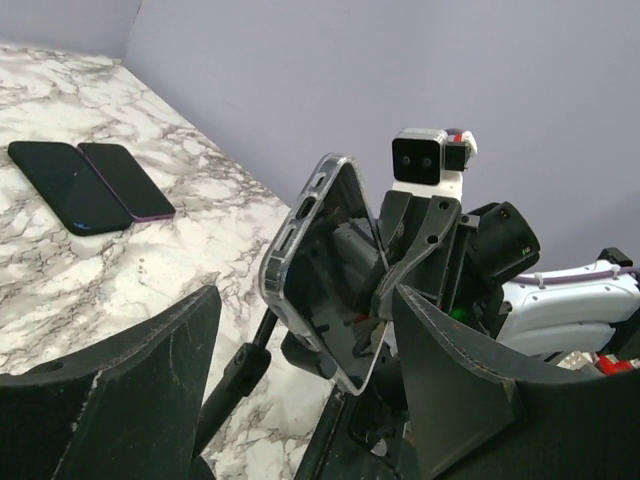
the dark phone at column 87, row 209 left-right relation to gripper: left
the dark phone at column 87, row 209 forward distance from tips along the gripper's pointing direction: 9 inches
